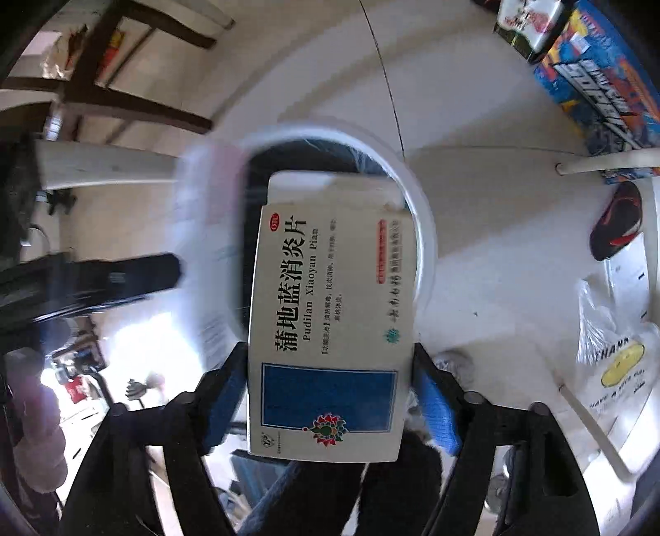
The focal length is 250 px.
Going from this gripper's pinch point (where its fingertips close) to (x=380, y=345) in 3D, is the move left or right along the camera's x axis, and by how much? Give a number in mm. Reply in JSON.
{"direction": "right", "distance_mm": 20}

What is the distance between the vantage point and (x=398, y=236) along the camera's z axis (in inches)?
4.24

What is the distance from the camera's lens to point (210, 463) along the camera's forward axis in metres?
0.87

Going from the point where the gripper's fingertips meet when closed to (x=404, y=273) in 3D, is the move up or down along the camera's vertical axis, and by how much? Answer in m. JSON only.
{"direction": "up", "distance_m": 0.039}

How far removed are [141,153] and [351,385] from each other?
47.3cm

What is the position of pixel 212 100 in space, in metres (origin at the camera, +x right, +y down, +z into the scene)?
(-0.320, -0.492, 0.509)

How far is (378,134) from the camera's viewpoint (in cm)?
40.7

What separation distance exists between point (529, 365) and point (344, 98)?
67.6 cm

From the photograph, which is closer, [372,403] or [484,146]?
[372,403]

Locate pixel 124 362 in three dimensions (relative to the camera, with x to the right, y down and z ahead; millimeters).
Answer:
(-1160, 474, 1022)

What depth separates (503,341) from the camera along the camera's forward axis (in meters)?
0.40

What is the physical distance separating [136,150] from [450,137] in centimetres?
55.6

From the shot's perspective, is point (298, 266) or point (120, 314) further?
point (120, 314)

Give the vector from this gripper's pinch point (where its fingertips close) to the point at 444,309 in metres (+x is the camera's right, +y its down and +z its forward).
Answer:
(0.215, 0.021, 0.306)

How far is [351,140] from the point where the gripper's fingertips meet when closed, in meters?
0.15

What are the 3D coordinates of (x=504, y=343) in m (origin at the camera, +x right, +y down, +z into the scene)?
(0.351, 0.129, 0.402)

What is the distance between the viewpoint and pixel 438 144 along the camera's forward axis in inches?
14.78

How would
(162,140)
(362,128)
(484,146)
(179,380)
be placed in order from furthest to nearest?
(179,380)
(162,140)
(362,128)
(484,146)

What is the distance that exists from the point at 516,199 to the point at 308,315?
17.85 inches

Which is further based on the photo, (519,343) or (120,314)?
(120,314)

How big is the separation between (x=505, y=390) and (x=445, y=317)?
243mm

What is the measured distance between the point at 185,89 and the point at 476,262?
3.087 ft

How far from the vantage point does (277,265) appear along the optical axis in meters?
0.10

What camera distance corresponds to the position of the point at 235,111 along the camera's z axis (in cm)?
49.3

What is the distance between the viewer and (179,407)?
0.06 metres

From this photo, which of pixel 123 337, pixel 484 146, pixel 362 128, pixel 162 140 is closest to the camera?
pixel 484 146

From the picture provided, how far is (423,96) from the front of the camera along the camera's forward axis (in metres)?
0.36
